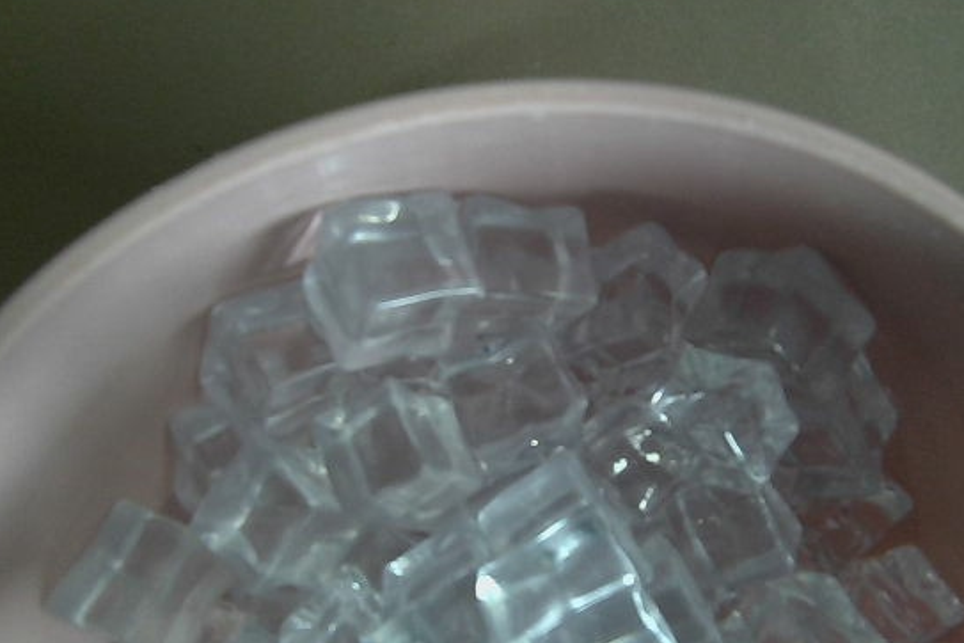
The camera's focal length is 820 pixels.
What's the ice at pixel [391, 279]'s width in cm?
2.8 centimetres.

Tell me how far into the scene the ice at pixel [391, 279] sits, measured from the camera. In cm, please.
13.2 centimetres.

